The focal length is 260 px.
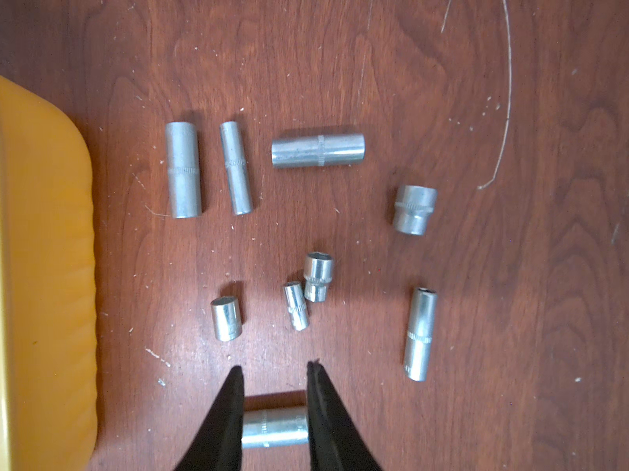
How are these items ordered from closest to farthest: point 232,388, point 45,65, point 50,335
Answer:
1. point 232,388
2. point 50,335
3. point 45,65

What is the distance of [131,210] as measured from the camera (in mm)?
146

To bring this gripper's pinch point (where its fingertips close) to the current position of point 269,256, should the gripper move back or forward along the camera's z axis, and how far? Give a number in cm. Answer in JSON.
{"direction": "forward", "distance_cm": 5.7}

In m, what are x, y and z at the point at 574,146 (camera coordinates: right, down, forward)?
(0.133, -0.043, 0.154)

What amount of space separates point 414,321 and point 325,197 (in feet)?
0.258

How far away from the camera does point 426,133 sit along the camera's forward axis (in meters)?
0.150

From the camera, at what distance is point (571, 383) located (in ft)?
0.539

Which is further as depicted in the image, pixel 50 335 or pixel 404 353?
pixel 404 353

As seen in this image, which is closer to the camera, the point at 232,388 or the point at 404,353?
the point at 232,388

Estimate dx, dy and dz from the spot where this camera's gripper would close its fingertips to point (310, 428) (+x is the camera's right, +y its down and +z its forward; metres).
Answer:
(0.009, 0.021, 0.010)

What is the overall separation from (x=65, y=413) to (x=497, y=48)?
0.283m

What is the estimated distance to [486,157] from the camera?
15.2 cm

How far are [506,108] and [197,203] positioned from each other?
170 millimetres

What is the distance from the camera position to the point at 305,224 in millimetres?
151

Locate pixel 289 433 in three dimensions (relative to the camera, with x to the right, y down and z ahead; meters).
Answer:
(-0.014, 0.100, 0.144)

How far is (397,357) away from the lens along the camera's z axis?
0.159m

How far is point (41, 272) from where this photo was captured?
4.07 inches

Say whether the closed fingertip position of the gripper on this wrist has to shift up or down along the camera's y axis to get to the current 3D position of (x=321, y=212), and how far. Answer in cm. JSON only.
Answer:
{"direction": "up", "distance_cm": 6.2}

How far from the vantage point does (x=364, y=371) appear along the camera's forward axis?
159 mm

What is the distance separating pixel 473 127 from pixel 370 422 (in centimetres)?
16.4

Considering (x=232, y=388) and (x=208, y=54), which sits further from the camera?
(x=208, y=54)

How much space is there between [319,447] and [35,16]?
0.820 ft

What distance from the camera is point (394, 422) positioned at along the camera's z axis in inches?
6.38

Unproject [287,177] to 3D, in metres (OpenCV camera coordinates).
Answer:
(-0.016, -0.031, 0.149)

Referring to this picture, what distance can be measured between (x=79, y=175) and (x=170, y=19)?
9.7cm

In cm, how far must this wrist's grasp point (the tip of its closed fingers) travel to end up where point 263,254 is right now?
7.2

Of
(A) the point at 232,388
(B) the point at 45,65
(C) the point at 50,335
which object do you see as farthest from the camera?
(B) the point at 45,65
